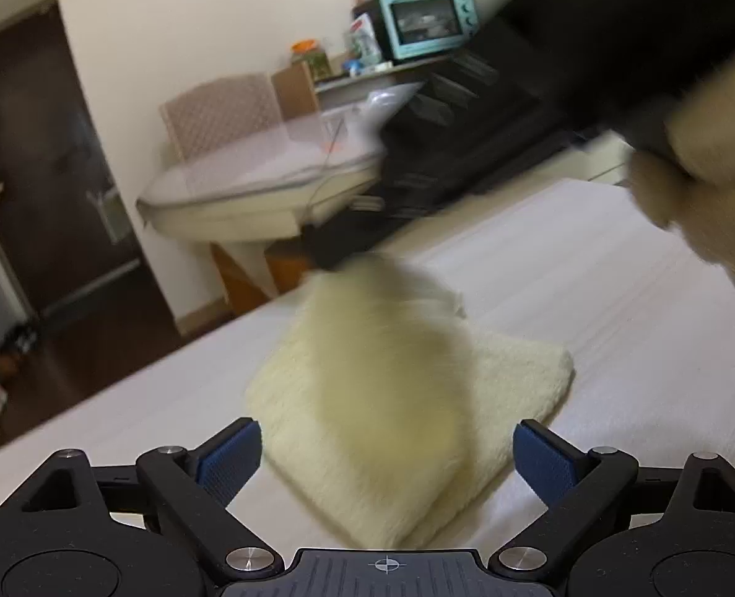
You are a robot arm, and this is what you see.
The range from the camera to the spot at pixel (265,394) is 0.27 metres.
The range from the camera to the spot at pixel (70,69) is 2.40 metres.
The range from the camera to the spot at pixel (230,85) is 1.57 metres.
The range from the camera to the spot at pixel (600,230) is 0.37 metres.
The range from the camera to the spot at pixel (92,107) is 1.45 metres.
The range from the camera to the spot at pixel (201,4) is 1.49 metres.
Measured point to point, the spot at pixel (230,85) and the spot at pixel (600,230) are 1.58 metres apart.
Along the camera's viewing axis, the spot at pixel (301,528) is 0.20 metres out.
